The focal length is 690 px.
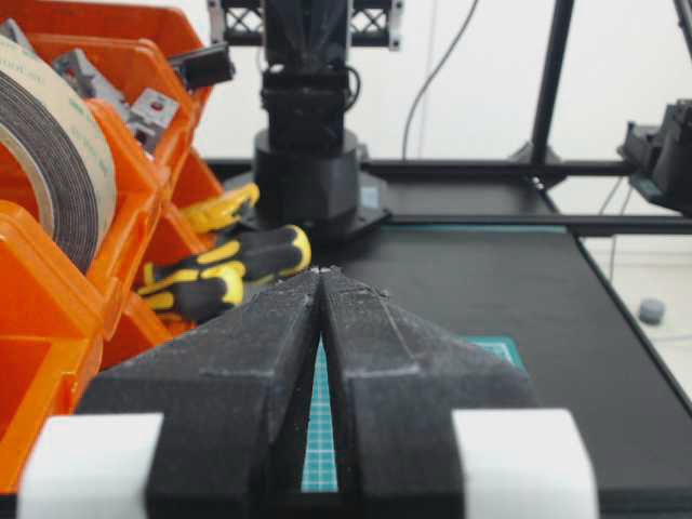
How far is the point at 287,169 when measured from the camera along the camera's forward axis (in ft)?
2.50

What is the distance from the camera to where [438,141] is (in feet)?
6.65

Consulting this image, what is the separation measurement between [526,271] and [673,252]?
1.78 m

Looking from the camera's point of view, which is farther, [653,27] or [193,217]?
[653,27]

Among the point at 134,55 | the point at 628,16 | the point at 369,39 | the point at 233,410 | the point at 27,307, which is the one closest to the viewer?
the point at 233,410

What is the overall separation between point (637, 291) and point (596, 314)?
1.55 metres

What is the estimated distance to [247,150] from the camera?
1.95 metres

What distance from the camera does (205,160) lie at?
3.032 ft

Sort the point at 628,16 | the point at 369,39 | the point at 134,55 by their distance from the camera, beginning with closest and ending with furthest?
the point at 134,55 < the point at 369,39 < the point at 628,16

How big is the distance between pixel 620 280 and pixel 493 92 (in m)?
0.71

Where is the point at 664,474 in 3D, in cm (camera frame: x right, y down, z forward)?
(4.3, 2.8, 8.8)

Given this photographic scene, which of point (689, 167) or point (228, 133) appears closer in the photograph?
point (689, 167)

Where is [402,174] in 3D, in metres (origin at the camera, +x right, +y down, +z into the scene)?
(0.095, -0.110, 0.942)

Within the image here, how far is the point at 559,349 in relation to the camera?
0.11 metres

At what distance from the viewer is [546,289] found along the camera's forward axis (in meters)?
0.71

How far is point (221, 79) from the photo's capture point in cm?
42.4

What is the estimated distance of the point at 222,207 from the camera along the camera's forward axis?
18.95 inches

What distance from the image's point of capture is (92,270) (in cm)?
24.7

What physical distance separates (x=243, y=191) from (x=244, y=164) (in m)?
0.45

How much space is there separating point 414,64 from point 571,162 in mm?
1018

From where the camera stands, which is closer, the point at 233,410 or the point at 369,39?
the point at 233,410

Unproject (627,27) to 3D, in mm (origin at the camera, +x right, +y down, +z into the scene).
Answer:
(791, -612, 1838)

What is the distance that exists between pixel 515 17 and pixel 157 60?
1.68m
